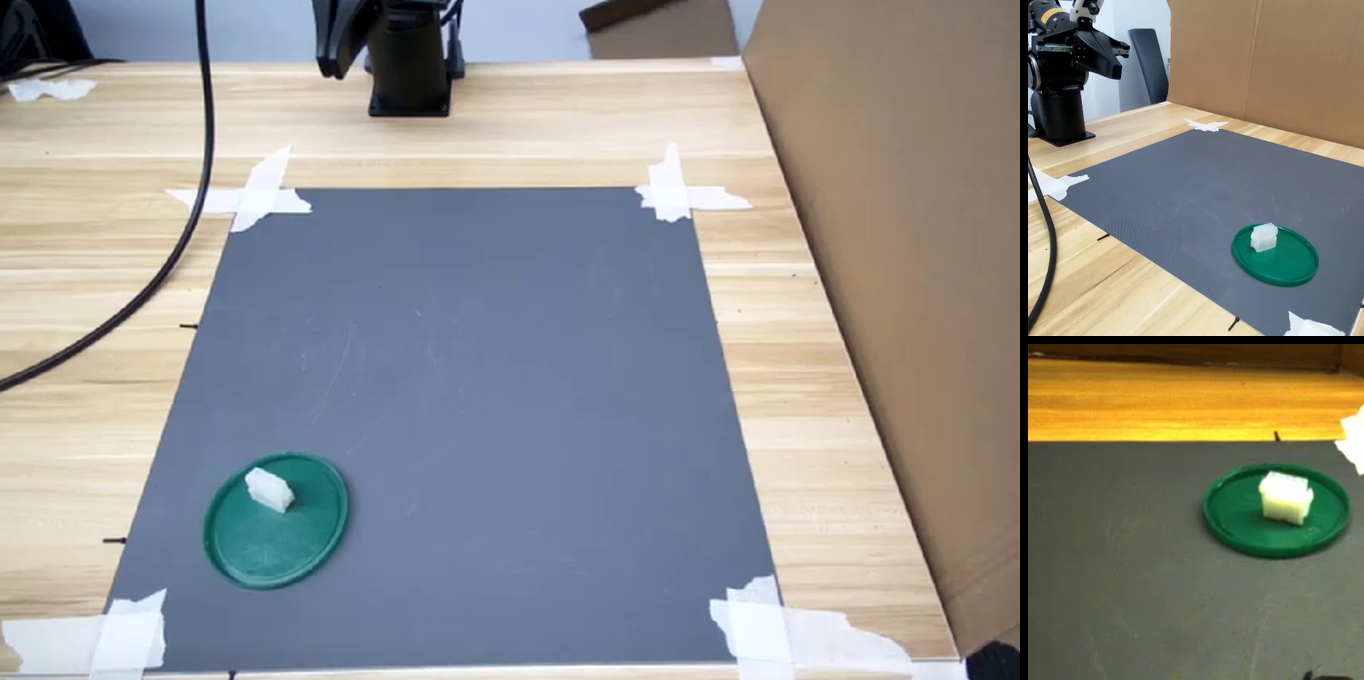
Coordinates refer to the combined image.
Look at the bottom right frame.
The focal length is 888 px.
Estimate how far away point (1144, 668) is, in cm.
43.0
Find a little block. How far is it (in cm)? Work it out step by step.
Pixel: (1284, 495)
Opposite edges: (1258, 492), (1311, 504)
Span in the image = sqrt((1311 - 1258)^2 + (504 - 492)^2) = 54 px
Real span: about 3.3 cm
Distance = focal length * real span / span in the image = 888 * 3.3 / 54 = 54.3 cm
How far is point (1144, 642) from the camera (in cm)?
44.5
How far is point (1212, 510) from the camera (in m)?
0.550
